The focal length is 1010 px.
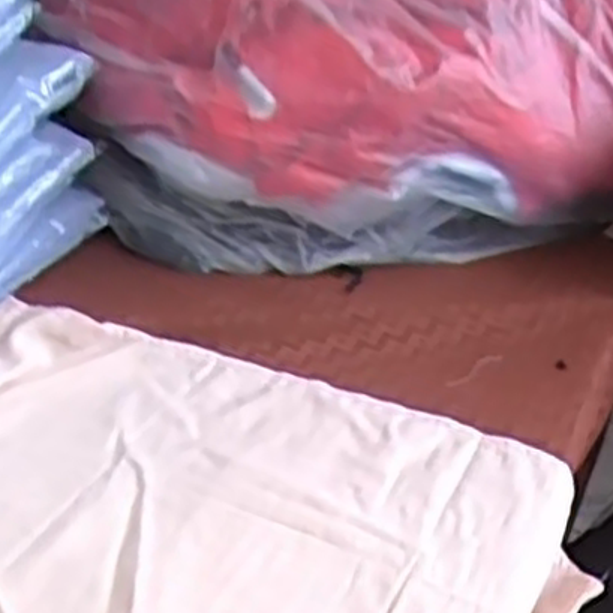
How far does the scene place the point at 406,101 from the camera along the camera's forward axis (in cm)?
71.0

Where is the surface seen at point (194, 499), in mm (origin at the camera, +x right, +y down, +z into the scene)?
(-69, 119, 622)

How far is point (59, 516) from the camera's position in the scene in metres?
0.608

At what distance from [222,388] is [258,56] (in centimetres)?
22.7

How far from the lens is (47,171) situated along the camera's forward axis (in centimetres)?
73.5

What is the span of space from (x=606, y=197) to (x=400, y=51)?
0.252m

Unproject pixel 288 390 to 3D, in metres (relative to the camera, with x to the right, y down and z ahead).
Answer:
(-0.012, 0.059, 0.711)

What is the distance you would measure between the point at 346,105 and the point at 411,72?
0.050 metres

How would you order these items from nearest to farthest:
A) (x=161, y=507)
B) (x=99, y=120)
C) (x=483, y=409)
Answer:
(x=161, y=507), (x=483, y=409), (x=99, y=120)

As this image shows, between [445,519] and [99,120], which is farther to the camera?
[99,120]

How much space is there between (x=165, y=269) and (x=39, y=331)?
121mm

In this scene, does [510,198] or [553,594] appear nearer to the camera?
[553,594]

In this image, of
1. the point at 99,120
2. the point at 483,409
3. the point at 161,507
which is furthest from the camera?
the point at 99,120

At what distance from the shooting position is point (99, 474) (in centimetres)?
63.9

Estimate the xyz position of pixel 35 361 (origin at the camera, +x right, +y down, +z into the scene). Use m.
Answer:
(-0.188, 0.040, 0.725)

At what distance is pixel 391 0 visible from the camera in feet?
2.424

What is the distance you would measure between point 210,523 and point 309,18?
0.350 m

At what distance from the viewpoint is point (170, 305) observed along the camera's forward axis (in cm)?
77.1

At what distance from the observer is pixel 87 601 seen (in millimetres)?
555

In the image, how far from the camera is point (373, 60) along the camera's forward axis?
2.321 feet

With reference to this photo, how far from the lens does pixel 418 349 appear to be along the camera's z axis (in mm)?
764

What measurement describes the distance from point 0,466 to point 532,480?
0.338 metres

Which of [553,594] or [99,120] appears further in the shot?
[99,120]
